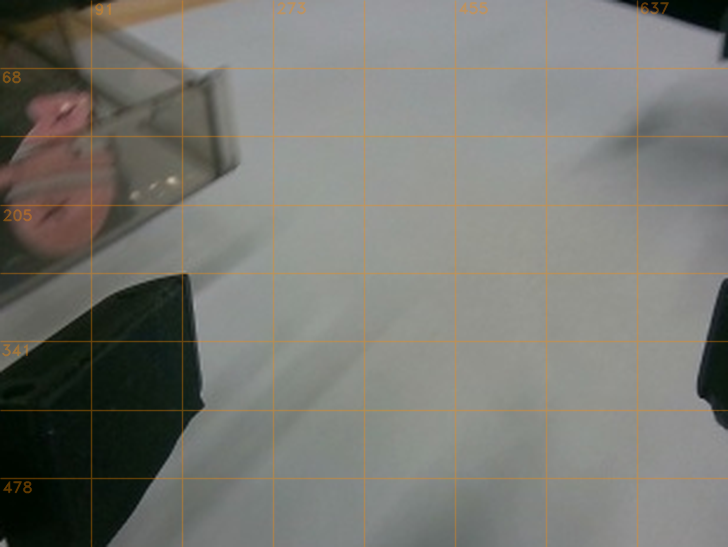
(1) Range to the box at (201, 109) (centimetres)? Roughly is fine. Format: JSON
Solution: {"answer_cm": 13}
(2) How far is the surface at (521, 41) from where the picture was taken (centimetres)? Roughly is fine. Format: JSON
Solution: {"answer_cm": 39}
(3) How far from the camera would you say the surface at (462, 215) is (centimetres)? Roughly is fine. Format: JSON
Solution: {"answer_cm": 25}
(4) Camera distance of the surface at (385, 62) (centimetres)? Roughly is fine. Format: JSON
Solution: {"answer_cm": 35}
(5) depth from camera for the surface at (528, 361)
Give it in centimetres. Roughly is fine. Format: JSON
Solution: {"answer_cm": 19}
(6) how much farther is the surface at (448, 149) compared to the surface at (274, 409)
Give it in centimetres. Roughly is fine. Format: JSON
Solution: {"answer_cm": 11}
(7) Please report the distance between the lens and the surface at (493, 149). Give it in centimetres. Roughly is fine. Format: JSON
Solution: {"answer_cm": 29}
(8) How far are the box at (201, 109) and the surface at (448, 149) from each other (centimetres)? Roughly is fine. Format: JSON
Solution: {"answer_cm": 18}
